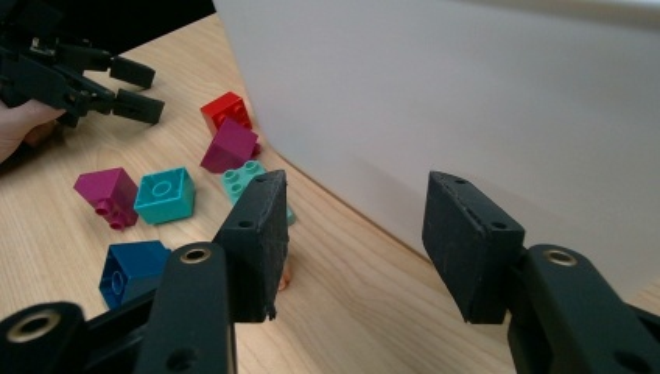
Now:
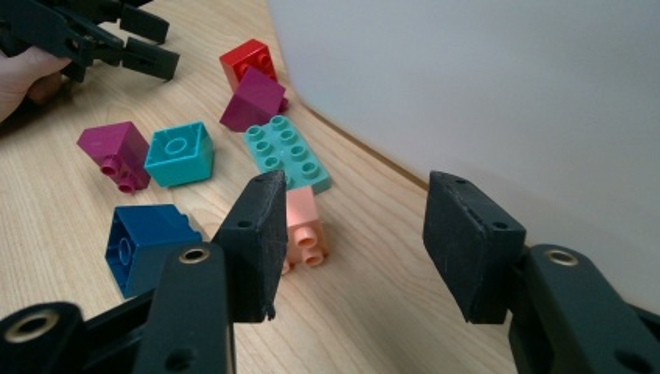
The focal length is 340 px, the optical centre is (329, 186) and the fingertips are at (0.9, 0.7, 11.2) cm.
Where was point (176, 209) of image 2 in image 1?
[162, 244]
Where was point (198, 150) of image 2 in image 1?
[181, 192]
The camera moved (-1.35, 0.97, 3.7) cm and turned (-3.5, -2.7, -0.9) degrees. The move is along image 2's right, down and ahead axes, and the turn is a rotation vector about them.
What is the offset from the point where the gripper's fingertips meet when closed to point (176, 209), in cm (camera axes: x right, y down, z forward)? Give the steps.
Match in image 1: (162, 244)
Lens distortion: small, but there's too little parallax to triangulate reliably
Depth ≈ 17.9 cm
Right of the camera = (x - centre x) · depth / focal length = (176 - 329) · 17.9 / 340 = -8.1 cm
Down from the camera = (y - centre y) · depth / focal length = (209 - 186) · 17.9 / 340 = 1.2 cm
Offset = (right, down, depth) - fingertips = (-8.1, 1.2, 17.9) - (0.9, 0.7, 11.2) = (-9.0, 0.5, 6.7) cm
Between the fingers? no
